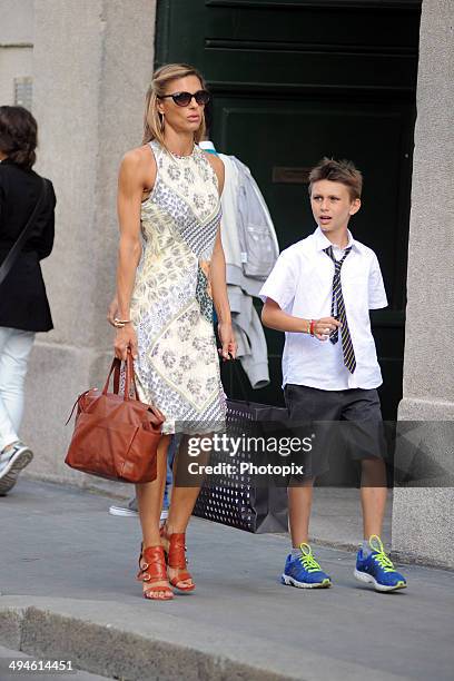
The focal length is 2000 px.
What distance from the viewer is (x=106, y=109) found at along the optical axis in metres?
11.7

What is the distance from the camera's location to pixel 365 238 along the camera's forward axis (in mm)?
12289

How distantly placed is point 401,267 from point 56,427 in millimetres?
2332

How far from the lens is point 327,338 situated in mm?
7830

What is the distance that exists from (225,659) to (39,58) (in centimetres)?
669

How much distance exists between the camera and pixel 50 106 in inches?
477

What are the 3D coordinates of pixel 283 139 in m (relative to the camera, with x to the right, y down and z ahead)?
(0.34, -1.22, 12.11)

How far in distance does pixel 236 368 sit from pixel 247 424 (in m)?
3.49

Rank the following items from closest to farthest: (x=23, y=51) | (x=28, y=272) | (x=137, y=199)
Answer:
(x=137, y=199) → (x=28, y=272) → (x=23, y=51)

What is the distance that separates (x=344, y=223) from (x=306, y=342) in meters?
0.51

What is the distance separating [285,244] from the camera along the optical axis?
40.2 feet

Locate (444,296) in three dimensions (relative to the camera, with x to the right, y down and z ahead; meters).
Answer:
(0.97, -0.20, 8.91)

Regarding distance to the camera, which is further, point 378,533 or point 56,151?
point 56,151

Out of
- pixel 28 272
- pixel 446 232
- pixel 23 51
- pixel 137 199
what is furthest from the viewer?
pixel 23 51

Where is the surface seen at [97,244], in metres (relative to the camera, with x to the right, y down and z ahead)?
(-0.76, -0.57, 11.77)

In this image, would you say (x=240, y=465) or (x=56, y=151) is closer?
(x=240, y=465)

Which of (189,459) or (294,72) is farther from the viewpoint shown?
(294,72)

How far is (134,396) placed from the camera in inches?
298

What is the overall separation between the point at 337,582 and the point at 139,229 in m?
1.78

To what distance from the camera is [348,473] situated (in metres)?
11.6

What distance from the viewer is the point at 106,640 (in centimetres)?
677

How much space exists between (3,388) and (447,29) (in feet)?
11.6

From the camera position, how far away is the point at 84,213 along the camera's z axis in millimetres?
11873
